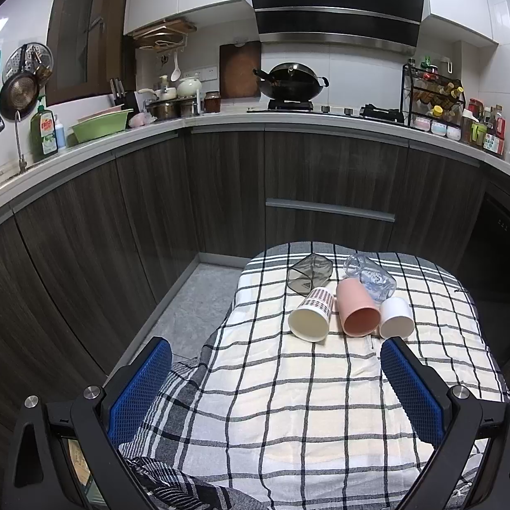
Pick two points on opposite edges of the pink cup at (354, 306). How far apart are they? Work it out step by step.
Actual span ~ 6.6 cm
Edges: (338, 311), (373, 301)
Span in pixels = sqrt((373 - 338)**2 + (311 - 301)**2) = 36 px
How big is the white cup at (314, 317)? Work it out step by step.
Actual span ~ 10.1 cm
Edges: (297, 336), (334, 297)
Span in pixels = sqrt((334 - 297)**2 + (336 - 297)**2) = 54 px
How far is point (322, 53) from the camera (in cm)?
108.0
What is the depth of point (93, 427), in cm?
4.7
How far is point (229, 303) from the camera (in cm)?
120.9
